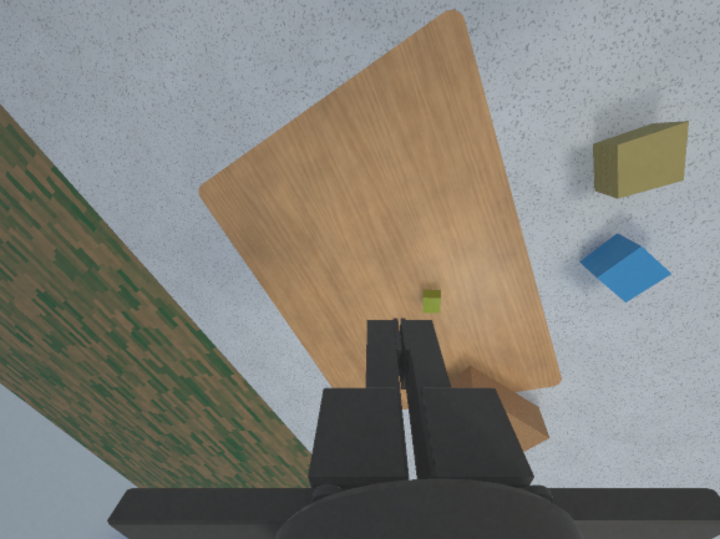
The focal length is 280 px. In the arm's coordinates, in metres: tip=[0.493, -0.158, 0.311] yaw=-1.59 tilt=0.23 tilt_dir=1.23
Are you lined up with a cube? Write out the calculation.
Cube: at (640, 159)
Where the gripper would land: (429, 195)
Offset right in the picture ~ 0.196 m
Offset up in the picture ~ 0.050 m
Picture right, in the arm's axes = (cos(yaw), sin(yaw)) = (cos(-1.59), sin(-1.59)) = (-0.019, -1.000)
Picture up, in the arm's axes = (-sin(yaw), cos(yaw)) = (1.000, -0.019)
Move = offset right * picture right + offset up * picture up = 0.196 * (-0.019, -1.000) + 0.050 * (1.000, -0.019) = (0.046, -0.197) m
Target = tip + move = (0.493, -0.158) + (0.046, -0.197) = (0.539, -0.355) m
Length of the move = sqrt(0.046**2 + (-0.197)**2) = 0.202 m
Lined up (within 0.02 m)? 0.202 >= 0.02, so no
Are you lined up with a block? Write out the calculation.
Block: at (431, 301)
Where the gripper would land: (429, 195)
Offset right in the picture ~ 0.019 m
Offset up in the picture ~ -0.147 m
Picture right, in the arm's axes = (cos(yaw), sin(yaw)) = (cos(-1.59), sin(-1.59)) = (-0.019, -1.000)
Picture up, in the arm's axes = (-sin(yaw), cos(yaw)) = (1.000, -0.019)
Move = offset right * picture right + offset up * picture up = 0.019 * (-0.019, -1.000) + (-0.147) * (1.000, -0.019) = (-0.147, -0.016) m
Target = tip + move = (0.493, -0.158) + (-0.147, -0.016) = (0.346, -0.174) m
Length of the move = sqrt((-0.147)**2 + (-0.016)**2) = 0.148 m
Lined up (within 0.02 m)? 0.148 >= 0.02, so no
